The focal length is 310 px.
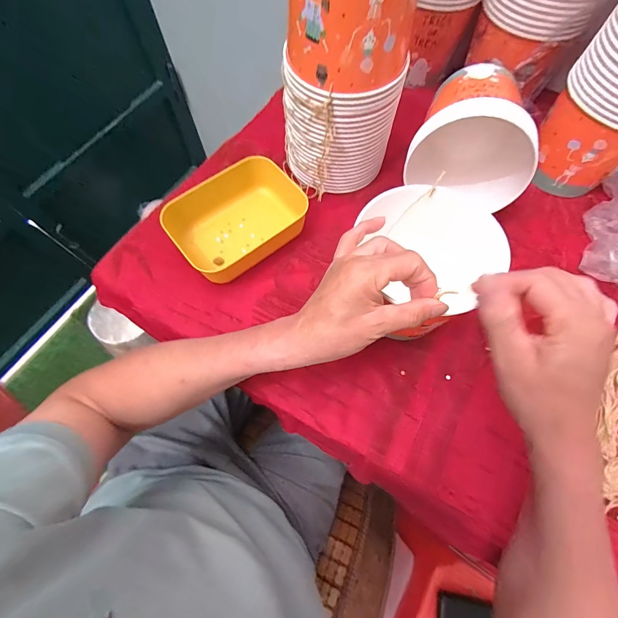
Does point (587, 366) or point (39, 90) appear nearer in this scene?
point (587, 366)

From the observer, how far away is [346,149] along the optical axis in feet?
1.49

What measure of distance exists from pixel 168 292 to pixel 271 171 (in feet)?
0.79

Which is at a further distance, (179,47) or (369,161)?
(179,47)

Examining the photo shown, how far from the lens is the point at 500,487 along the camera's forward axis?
365 mm

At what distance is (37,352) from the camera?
1332 millimetres

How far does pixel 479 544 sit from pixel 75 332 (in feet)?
5.27

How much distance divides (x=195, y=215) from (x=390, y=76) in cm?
32.7

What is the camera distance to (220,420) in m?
0.64

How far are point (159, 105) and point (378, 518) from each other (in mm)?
1581

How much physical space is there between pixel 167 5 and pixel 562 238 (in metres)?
1.43

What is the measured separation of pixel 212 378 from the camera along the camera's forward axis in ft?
1.03

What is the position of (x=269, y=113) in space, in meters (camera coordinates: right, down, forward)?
(-0.077, -0.377, 0.599)

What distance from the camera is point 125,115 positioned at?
3.868 ft

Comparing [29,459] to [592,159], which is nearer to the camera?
[29,459]

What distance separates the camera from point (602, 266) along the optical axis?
455mm

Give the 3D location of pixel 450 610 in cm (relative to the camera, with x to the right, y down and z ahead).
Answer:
(25.7, 55.0, 56.5)

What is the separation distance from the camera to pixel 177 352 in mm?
328

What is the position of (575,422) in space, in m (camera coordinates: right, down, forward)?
(0.193, 0.083, 0.225)

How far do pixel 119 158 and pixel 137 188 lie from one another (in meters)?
0.15

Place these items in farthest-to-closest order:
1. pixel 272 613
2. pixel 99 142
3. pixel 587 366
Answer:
pixel 99 142, pixel 272 613, pixel 587 366

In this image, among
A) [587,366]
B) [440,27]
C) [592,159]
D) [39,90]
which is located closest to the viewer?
[587,366]

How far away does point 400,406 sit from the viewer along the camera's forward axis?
403mm
